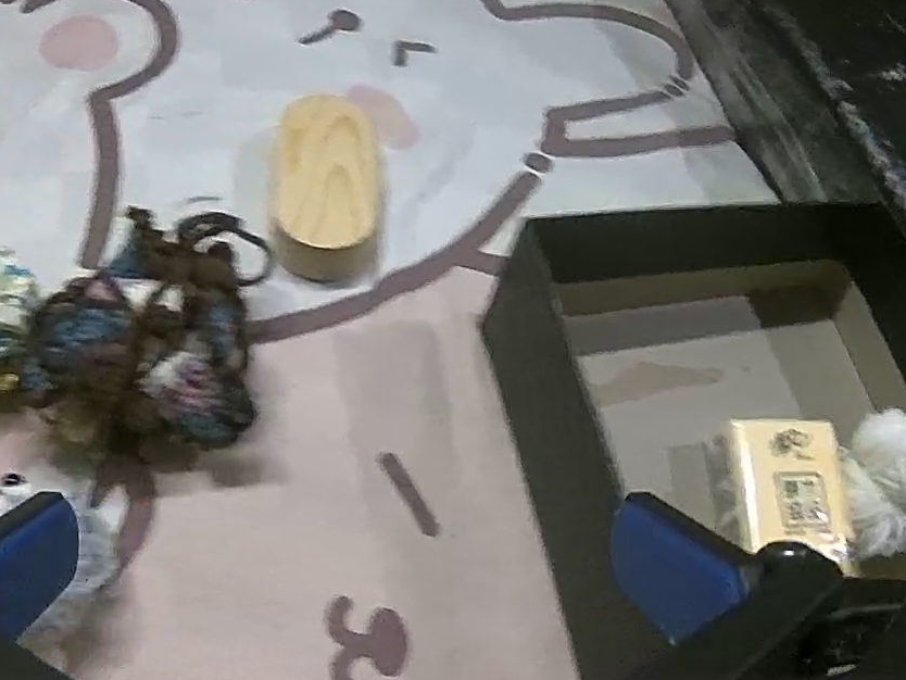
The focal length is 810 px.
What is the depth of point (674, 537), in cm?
11.3
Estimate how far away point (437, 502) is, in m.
0.293
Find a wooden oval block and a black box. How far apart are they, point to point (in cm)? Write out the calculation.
Wooden oval block: at (325, 208), depth ~ 33.7 cm
Black box: at (795, 286), depth ~ 36.1 cm
Difference in the image plane ~ 23.5 cm
Depth difference = 36.1 - 33.7 = 2.4 cm
Total distance = sqrt(difference in the image plane**2 + depth difference**2) = sqrt(23.5**2 + 2.4**2) = 23.6 cm
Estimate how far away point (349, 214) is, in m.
0.338
